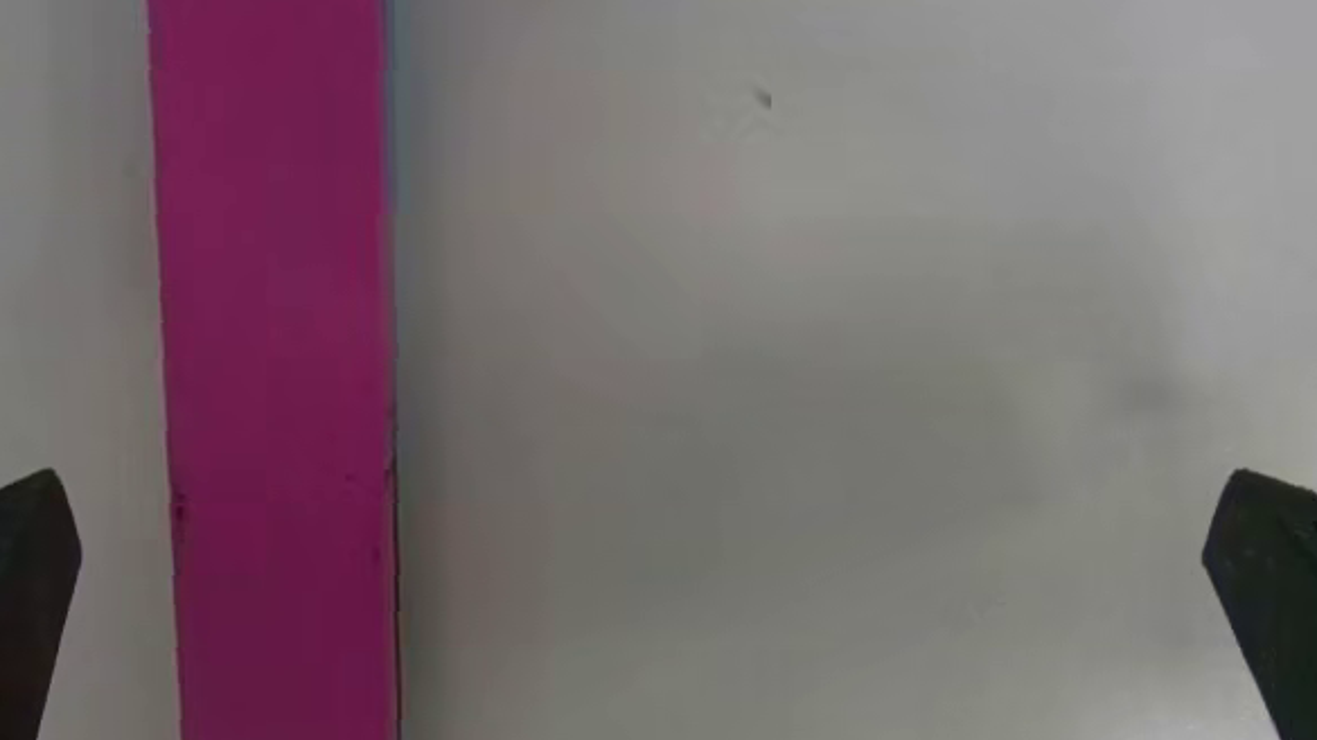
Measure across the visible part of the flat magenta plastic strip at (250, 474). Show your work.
Physical span ≈ 1.9 cm
Endpoints: (170, 477), (393, 469)
Span in the image = √((393 − 170)² + (477 − 469)²) = 223 px
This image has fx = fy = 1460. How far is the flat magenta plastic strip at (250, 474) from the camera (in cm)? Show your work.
Depth = focal length × physical span / span in the image = 1460 × 1.9 / 223 = 12.4 cm
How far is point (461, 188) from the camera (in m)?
0.14
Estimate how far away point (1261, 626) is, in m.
0.11
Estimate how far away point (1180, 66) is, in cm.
13.2
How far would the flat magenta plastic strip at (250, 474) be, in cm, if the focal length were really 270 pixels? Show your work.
Depth = focal length × physical span / span in the image = 270 × 1.9 / 223 = 2.3 cm
